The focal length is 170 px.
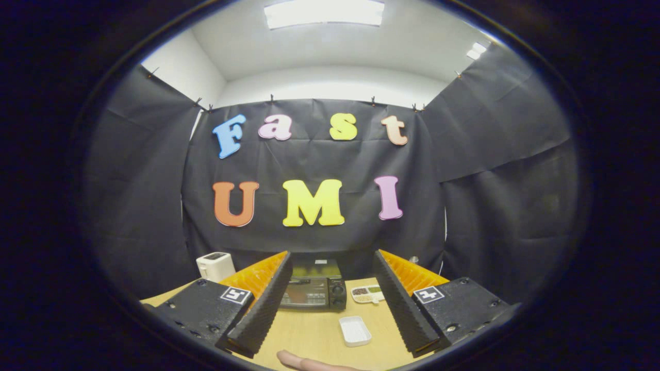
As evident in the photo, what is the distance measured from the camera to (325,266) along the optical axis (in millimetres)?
571

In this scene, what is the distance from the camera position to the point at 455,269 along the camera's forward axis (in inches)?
27.75

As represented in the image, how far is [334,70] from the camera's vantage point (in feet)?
4.15

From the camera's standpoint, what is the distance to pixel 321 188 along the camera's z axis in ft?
3.15

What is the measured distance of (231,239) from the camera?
0.80 metres

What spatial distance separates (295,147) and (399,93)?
1151 millimetres

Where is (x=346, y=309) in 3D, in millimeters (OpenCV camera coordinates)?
(44, 532, 463)

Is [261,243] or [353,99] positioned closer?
[261,243]

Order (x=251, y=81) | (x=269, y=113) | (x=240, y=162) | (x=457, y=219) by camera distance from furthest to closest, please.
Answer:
(x=251, y=81), (x=269, y=113), (x=240, y=162), (x=457, y=219)

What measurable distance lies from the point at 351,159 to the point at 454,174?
0.68 m

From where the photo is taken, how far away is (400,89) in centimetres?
124.3

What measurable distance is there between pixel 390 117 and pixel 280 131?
2.671ft

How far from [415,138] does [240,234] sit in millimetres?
1370

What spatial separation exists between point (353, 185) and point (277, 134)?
2.068ft

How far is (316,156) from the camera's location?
3.292 feet

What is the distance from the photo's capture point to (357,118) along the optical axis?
110.6cm

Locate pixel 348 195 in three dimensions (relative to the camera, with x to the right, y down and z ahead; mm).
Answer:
(82, 49, 962)

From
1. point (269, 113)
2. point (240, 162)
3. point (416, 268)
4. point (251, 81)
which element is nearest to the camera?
point (416, 268)

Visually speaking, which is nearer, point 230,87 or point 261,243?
point 261,243

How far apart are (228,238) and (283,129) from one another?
881 mm

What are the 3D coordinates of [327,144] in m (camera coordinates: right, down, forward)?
(-0.048, -0.320, 1.029)

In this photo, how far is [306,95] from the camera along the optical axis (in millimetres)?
1135

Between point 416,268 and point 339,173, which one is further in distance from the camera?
point 339,173
